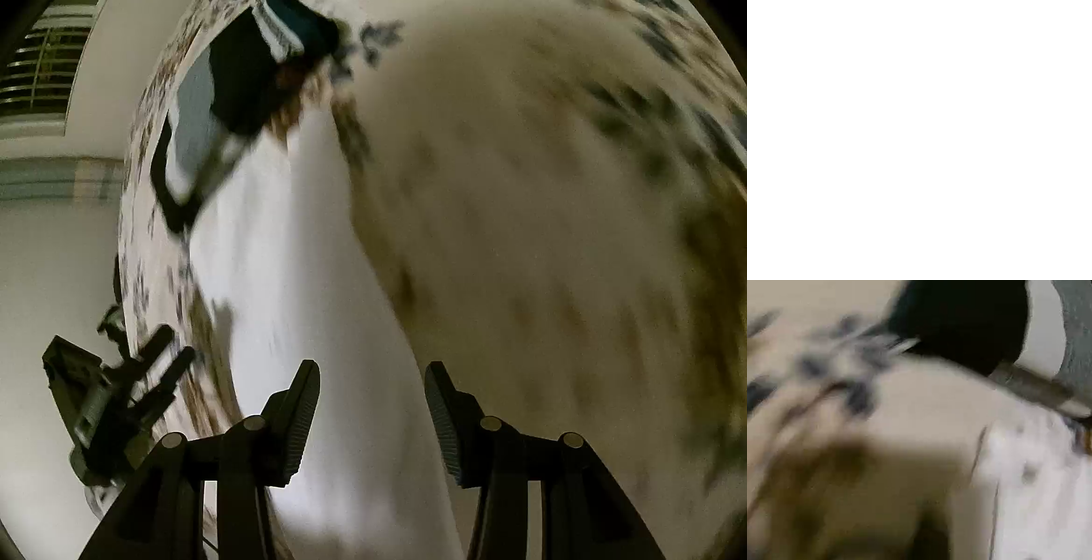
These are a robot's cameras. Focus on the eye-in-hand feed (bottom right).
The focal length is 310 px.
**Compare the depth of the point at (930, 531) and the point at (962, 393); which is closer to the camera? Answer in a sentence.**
Between the point at (930, 531) and the point at (962, 393), the one that comes first in depth is the point at (930, 531).

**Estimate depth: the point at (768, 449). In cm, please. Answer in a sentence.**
Relative to the camera, the point at (768, 449) sits at a depth of 13.5cm.

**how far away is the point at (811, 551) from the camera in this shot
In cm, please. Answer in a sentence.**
Relative to the camera, the point at (811, 551) sits at a depth of 12.2cm.

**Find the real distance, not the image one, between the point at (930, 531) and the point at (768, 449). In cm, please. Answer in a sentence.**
The point at (930, 531) and the point at (768, 449) are 9.1cm apart.

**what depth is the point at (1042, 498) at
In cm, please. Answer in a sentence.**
From the viewpoint of this photo, the point at (1042, 498) is 17.7cm away.

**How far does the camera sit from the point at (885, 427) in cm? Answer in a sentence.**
The depth of the point at (885, 427) is 16.1cm.

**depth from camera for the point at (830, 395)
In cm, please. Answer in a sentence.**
The scene depth at the point at (830, 395) is 15.9cm.

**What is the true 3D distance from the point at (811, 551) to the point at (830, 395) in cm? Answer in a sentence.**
The Euclidean distance from the point at (811, 551) to the point at (830, 395) measures 7.8cm.

